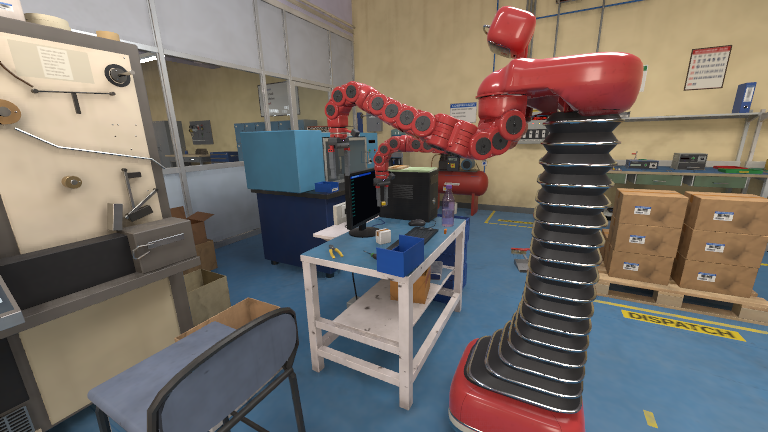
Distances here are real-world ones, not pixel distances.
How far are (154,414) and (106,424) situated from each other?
483mm

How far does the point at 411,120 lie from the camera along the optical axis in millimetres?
963

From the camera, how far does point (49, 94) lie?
1.19m

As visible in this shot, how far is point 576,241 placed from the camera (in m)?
0.99

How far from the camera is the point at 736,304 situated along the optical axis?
6.889ft

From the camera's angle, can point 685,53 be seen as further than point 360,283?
Yes

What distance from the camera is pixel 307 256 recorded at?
1519 millimetres

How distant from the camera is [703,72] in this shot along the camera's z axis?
366.9 centimetres

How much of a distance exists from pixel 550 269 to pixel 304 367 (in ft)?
4.59

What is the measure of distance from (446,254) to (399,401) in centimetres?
106.7

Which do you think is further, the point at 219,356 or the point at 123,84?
the point at 123,84

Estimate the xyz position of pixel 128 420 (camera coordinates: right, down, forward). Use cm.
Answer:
(-62.0, 49.6, 74.6)

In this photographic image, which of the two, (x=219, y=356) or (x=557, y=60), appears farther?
(x=557, y=60)

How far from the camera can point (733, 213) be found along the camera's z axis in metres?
2.01

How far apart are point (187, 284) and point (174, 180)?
4.804 feet

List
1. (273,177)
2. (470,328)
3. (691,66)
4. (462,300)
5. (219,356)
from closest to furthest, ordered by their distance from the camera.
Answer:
1. (219,356)
2. (470,328)
3. (462,300)
4. (273,177)
5. (691,66)

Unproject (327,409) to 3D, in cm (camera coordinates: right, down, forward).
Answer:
(-26.9, 92.1, 146.5)

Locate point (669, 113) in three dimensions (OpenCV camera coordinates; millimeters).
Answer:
(3617, -1298, 3897)

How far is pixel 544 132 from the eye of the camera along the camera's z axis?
4.47 meters

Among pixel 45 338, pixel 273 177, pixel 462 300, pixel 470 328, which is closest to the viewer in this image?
pixel 45 338

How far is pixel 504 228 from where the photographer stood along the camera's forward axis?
420.8 cm

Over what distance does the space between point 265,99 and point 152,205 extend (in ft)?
9.74

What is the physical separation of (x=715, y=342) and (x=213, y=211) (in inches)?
175.36
